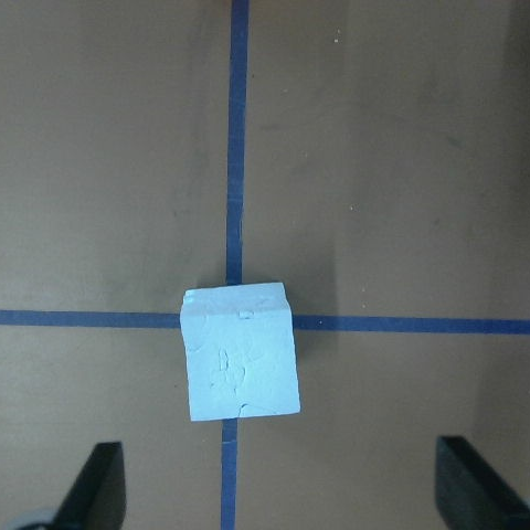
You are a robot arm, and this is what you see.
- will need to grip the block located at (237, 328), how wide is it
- approximately 5.5 centimeters
